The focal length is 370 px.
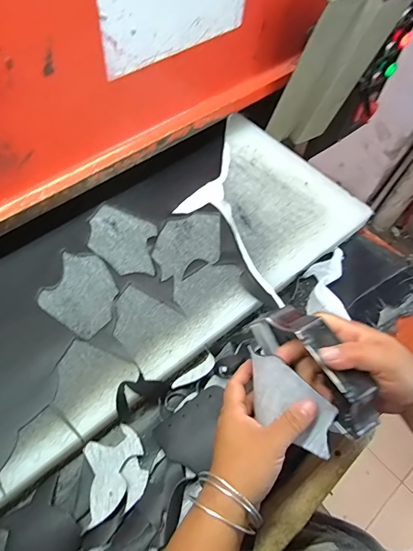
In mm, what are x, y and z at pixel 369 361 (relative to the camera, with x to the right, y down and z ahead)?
(136, 73, 314)

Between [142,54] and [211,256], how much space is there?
0.28 meters

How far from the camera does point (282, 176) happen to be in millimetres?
681

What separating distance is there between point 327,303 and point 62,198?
40.6 cm

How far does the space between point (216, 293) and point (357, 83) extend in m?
0.57

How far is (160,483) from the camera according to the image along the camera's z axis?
0.40m

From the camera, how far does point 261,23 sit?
61.6 centimetres

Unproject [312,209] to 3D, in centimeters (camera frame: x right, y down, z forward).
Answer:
(17.6, -10.7, 64.1)

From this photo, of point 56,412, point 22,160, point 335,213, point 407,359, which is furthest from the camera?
point 335,213

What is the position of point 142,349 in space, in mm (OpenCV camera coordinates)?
(-84, 98, 467)

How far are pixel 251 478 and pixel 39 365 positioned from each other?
0.29 m

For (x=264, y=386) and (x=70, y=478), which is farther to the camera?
(x=70, y=478)

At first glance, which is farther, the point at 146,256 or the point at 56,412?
the point at 146,256

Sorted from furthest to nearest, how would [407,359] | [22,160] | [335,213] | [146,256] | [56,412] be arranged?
[335,213], [146,256], [22,160], [56,412], [407,359]

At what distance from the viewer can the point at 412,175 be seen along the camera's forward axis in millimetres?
1854

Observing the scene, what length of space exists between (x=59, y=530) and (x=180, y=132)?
22.57 inches

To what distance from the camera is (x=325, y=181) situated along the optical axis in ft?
2.23

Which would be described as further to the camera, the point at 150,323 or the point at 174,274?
the point at 174,274

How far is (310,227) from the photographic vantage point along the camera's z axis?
0.62m

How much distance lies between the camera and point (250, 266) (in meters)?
0.55

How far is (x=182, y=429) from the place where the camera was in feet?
1.40

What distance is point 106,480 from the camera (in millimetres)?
396

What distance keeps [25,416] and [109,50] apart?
0.45m
